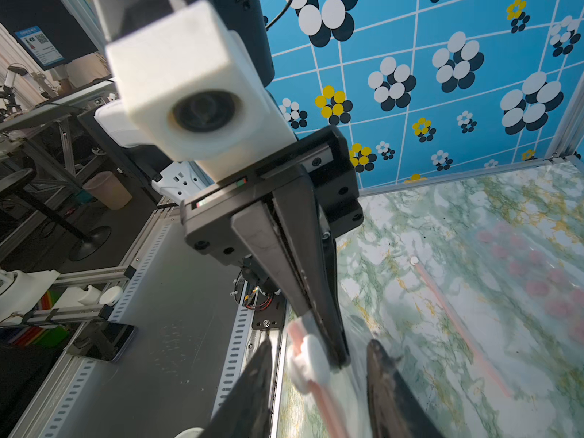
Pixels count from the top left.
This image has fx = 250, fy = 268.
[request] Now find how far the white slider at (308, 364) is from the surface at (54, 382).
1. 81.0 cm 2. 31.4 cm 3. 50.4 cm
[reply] 1. 81.0 cm
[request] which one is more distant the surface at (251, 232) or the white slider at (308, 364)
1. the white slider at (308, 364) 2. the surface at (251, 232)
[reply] 2. the surface at (251, 232)
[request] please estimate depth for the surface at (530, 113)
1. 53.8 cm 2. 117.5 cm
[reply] 1. 53.8 cm
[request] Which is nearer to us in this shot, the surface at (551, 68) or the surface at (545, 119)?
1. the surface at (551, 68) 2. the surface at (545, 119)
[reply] 1. the surface at (551, 68)
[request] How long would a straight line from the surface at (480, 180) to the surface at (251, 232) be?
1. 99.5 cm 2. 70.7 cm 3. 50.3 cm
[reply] 2. 70.7 cm
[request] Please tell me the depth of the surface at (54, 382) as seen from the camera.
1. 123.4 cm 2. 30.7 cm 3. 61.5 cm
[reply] 3. 61.5 cm
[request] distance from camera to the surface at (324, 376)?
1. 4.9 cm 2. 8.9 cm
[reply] 2. 8.9 cm
